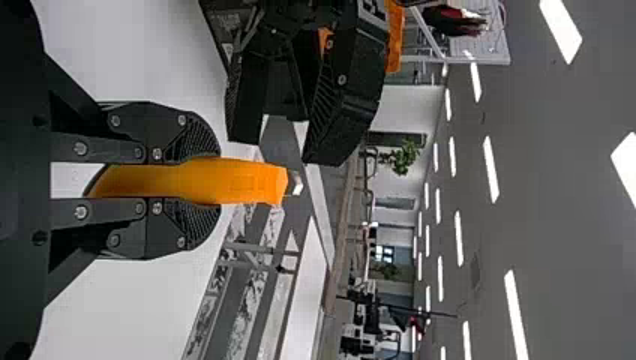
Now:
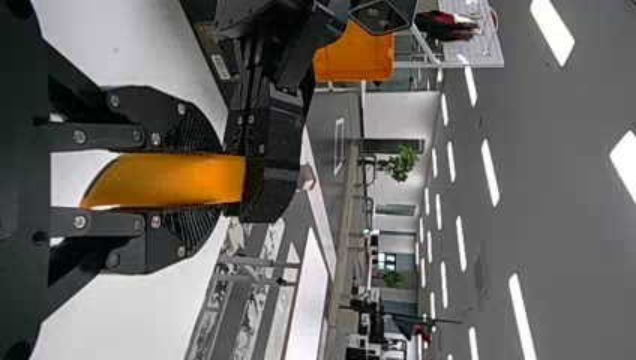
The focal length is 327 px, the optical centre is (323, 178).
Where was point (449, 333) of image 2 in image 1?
[443, 326]
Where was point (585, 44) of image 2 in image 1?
[594, 43]
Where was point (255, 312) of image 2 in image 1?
[253, 298]
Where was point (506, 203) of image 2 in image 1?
[505, 201]
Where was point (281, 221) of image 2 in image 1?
[281, 210]
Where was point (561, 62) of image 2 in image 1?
[568, 60]
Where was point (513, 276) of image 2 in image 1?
[509, 273]
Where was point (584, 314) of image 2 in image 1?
[576, 312]
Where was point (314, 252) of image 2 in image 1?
[313, 242]
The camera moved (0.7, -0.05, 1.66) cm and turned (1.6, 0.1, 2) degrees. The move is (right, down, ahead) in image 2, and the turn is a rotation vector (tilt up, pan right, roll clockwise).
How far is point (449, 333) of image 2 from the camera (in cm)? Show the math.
Match in image 1: (443, 326)
Lens distortion: small
Corrected for the turn = (443, 326) rotated by (-1.6, -0.1, -2) degrees = (449, 333)
Disparity in x = 449 − 449 = 0 px, too small to triangulate
Estimated depth ≈ 772.6 cm
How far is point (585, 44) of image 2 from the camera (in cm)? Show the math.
Match in image 1: (594, 43)
Lens distortion: small
Corrected for the turn = (594, 43) rotated by (-1.6, -0.1, -2) degrees = (585, 45)
Disparity in y = 45 − 44 = 1 px, too small to triangulate
Estimated depth ≈ 299.6 cm
